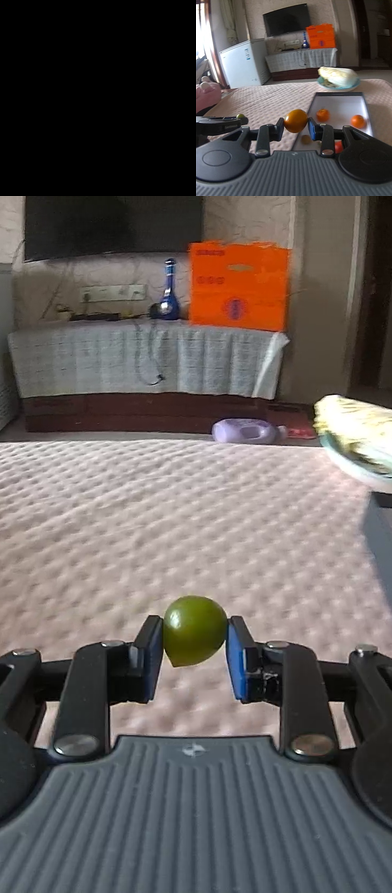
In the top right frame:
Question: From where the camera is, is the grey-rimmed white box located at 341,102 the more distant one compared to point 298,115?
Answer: Yes

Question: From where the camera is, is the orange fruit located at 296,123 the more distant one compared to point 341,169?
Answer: Yes

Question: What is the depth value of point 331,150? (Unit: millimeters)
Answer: Its depth is about 59 mm.

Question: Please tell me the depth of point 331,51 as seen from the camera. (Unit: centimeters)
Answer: The depth is 155.8 cm.

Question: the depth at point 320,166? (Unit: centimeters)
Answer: Somewhere near 4.7 cm.

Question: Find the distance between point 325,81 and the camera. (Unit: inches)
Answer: Point 325,81 sits about 21.3 in away.

